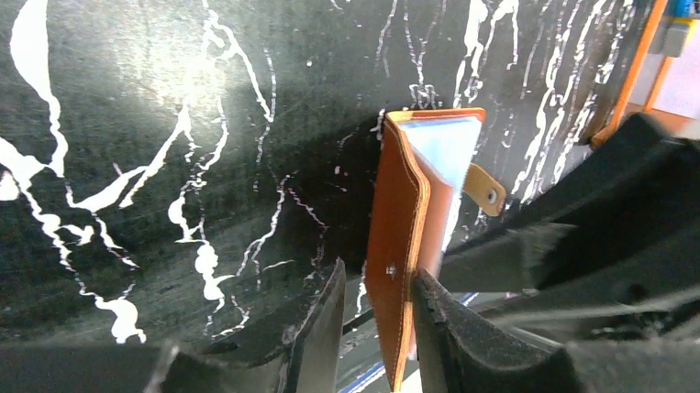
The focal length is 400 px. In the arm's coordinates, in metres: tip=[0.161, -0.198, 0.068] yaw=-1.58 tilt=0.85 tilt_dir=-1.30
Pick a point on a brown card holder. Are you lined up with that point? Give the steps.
Brown card holder: pixel (414, 198)
Going straight down, the gripper lands at: (288, 209)
Offset right in the picture ≈ 0.014 m
Offset up in the picture ≈ 0.027 m
Picture right, in the arm's axes = (cos(yaw), sin(yaw)) = (cos(-1.58), sin(-1.58)) = (-0.009, -1.000)
Picture up, in the arm's axes = (-sin(yaw), cos(yaw)) = (1.000, -0.009)
Move = offset right * picture right + offset up * picture up = 0.014 * (-0.009, -1.000) + 0.027 * (1.000, -0.009) = (0.027, -0.014) m
Goal = tip + move = (0.161, -0.198) + (0.027, -0.014) = (0.188, -0.212) m
Distance to move = sqrt(0.027^2 + (-0.014)^2) = 0.030 m
Lined up (within 0.02 m)? 0.030 >= 0.02, so no
